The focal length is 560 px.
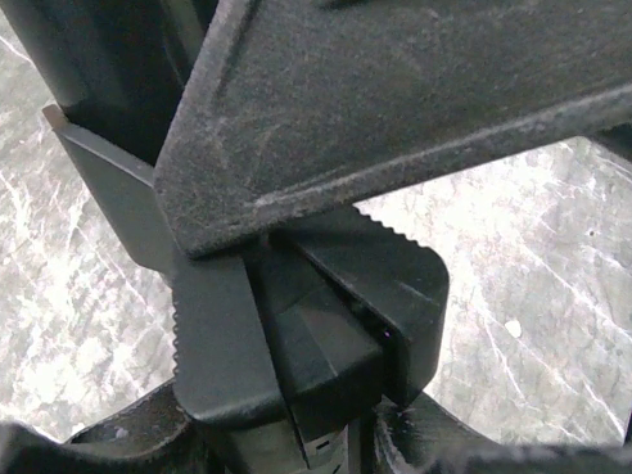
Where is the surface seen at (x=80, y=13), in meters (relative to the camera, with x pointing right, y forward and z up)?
(-0.037, 0.090, 0.035)

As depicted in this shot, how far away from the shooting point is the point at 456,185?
0.371 metres

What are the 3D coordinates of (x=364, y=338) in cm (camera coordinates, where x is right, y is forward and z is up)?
(0.7, 7.9, -1.5)

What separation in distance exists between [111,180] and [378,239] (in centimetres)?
5.1

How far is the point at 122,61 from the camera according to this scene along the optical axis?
0.313ft

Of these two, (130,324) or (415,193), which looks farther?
(415,193)

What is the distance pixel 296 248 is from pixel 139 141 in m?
0.039

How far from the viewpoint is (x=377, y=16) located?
2.55 inches

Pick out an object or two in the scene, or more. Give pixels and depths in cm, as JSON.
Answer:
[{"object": "clip", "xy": [299, 378], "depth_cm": 7.4}]

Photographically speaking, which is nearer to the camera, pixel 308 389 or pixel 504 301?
pixel 308 389

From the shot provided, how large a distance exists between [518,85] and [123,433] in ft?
0.219

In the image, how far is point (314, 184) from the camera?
71 mm

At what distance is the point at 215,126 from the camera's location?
0.071 m

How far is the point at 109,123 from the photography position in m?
0.101

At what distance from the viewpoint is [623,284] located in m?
0.331

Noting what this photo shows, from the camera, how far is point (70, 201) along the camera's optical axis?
1.192 ft

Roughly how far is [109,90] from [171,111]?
0.43 inches

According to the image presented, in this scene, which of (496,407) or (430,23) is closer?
(430,23)
